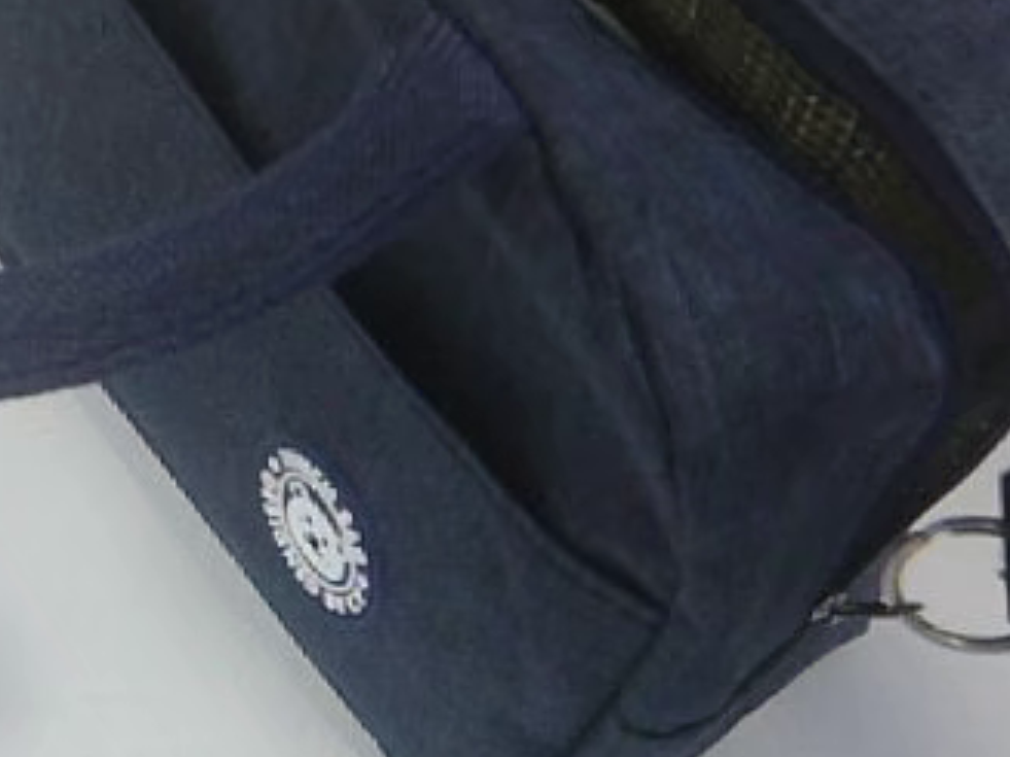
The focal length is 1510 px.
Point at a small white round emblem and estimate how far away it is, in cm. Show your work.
Location: (313, 526)
Edges: (276, 452), (357, 615)
Size in the image = sqrt((357 - 276)^2 + (615 - 452)^2) = 182 px
Actual size ≈ 3.4 cm
Depth = focal length * actual size / size in the image = 1510 * 3.4 / 182 = 28.2 cm
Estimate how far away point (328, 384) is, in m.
0.244
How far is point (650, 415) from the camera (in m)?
0.198
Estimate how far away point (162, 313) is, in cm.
17.5
